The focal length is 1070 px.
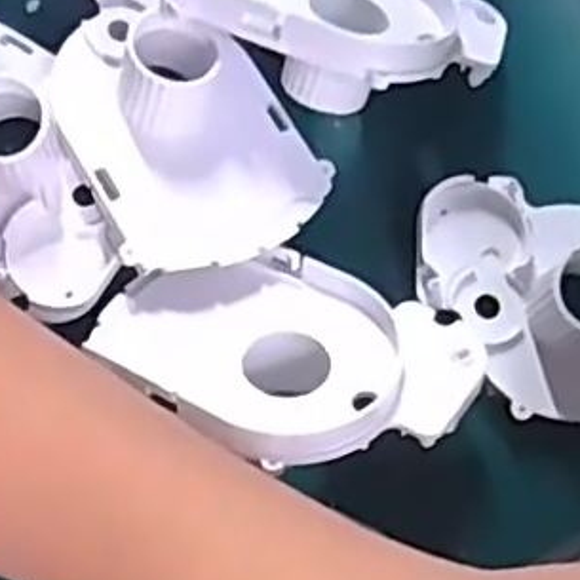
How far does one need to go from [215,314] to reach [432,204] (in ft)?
0.237

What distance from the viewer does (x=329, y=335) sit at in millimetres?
297

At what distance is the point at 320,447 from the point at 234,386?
1.21 inches

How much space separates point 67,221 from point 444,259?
4.38 inches

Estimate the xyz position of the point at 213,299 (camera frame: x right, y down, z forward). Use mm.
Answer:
(-22, 3, 308)

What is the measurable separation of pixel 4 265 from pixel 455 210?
13.3cm

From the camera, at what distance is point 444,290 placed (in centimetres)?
31.6

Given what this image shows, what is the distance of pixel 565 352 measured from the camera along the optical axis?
0.315 meters

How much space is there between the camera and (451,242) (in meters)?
0.319

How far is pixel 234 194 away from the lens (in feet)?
1.020

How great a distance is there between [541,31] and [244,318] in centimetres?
13.7

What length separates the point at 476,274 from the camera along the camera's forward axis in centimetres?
31.9

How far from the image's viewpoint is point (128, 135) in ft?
1.015

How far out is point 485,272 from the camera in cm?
31.9

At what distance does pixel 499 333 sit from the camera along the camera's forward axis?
0.313 m

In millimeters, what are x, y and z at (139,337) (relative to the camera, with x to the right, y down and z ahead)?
(-42, 13, 298)

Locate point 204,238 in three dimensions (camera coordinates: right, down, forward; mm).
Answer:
(-24, -14, 302)
